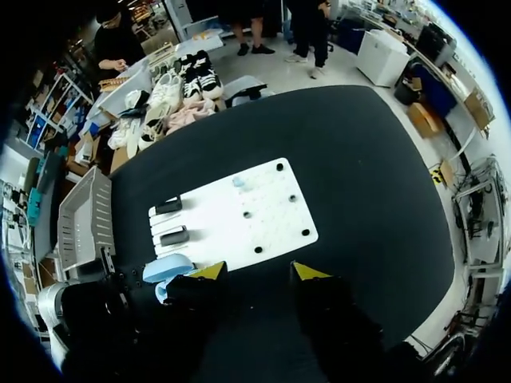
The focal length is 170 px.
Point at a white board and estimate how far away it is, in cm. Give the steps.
Position in the image: (226, 235)
Edges: (214, 182), (245, 266)
Apparent size = √((245 − 214)² + (266 − 182)²) = 90 px
Physical size ≈ 15.8 cm
Depth = focal length × physical size / apparent size = 170 × 15.8 / 90 = 29.8 cm
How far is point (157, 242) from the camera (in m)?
0.282
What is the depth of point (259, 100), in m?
0.359
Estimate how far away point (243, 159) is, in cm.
31.7
